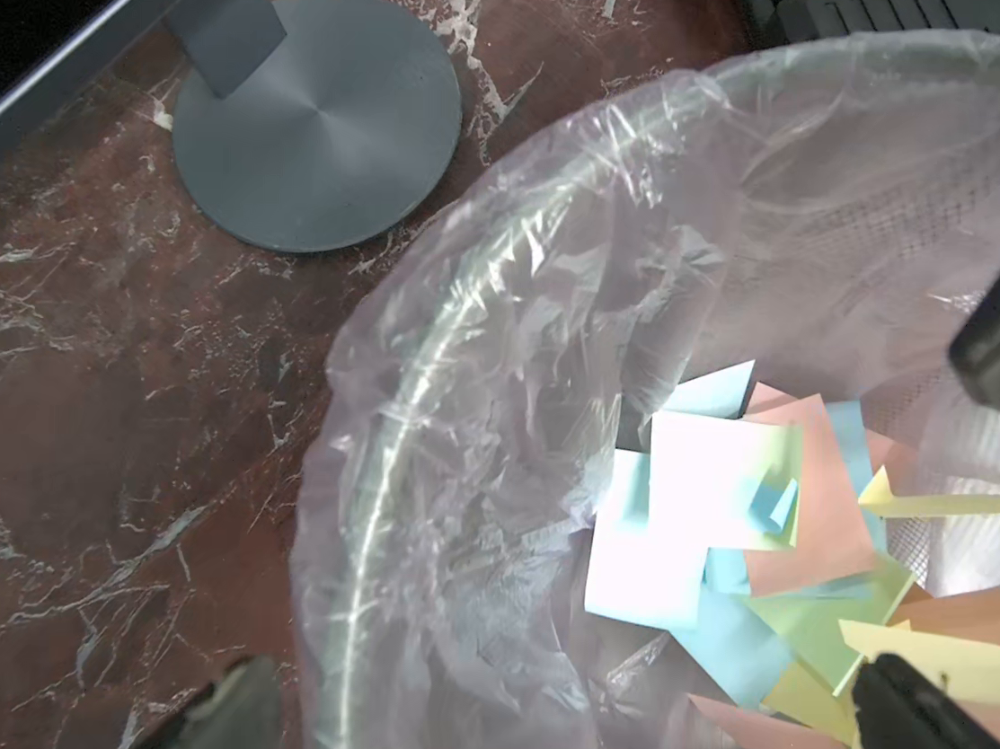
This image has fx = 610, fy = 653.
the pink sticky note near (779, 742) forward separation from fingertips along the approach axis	93 mm
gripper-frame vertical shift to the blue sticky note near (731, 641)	Down 142 mm
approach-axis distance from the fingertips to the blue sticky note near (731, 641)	117 mm
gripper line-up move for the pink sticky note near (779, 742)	Right 91 mm, down 171 mm
